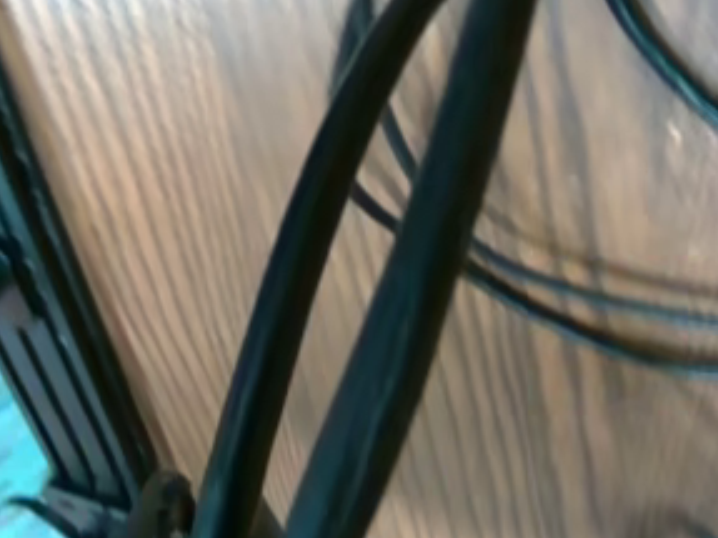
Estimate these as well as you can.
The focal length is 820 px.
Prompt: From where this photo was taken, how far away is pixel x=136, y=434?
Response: 384 mm.

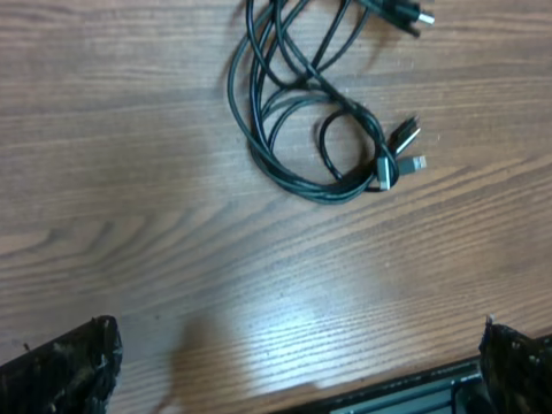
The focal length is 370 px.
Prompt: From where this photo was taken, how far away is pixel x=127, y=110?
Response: 286 mm.

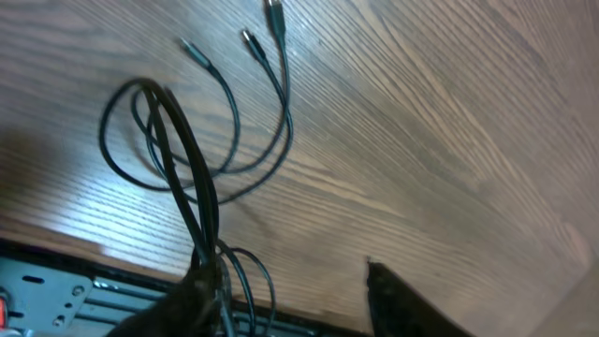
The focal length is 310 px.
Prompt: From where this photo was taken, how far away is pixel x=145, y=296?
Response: 321 mm.

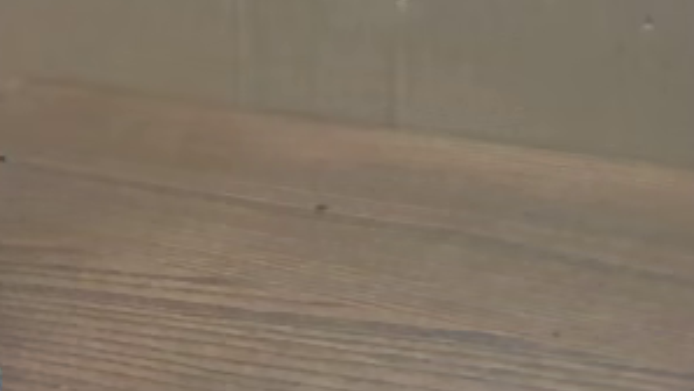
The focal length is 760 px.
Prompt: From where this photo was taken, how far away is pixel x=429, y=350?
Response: 393 mm.

